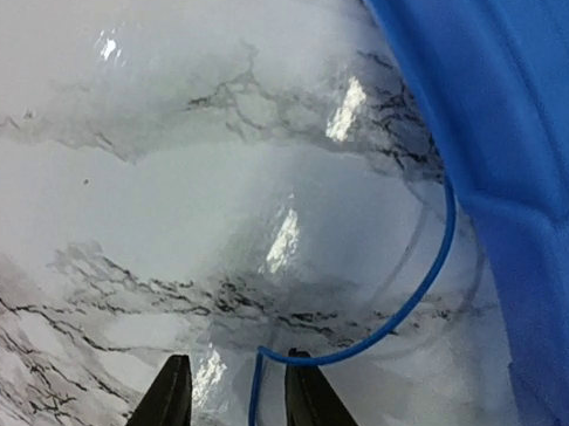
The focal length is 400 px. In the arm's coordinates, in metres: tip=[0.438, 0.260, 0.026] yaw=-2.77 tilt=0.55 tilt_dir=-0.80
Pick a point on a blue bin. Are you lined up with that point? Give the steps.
Blue bin: pixel (502, 63)
Where the gripper would land: (250, 350)
Error right in the picture: about 0.046 m
Error up in the picture: about 0.063 m
Picture right, in the arm's axes = (cos(yaw), sin(yaw)) = (cos(-2.77), sin(-2.77)) = (-0.932, -0.363)
Picture up, in the arm's axes = (-sin(yaw), cos(yaw)) = (0.363, -0.932)
Move = error right * picture right + error up * picture up = 0.046 * (-0.932, -0.363) + 0.063 * (0.363, -0.932) = (-0.020, -0.075) m
Target = tip + move = (0.438, 0.260) + (-0.020, -0.075) = (0.418, 0.185) m
Length of the move = sqrt((-0.020)^2 + (-0.075)^2) = 0.078 m
Lined up (within 0.02 m)? 0.078 >= 0.02, so no
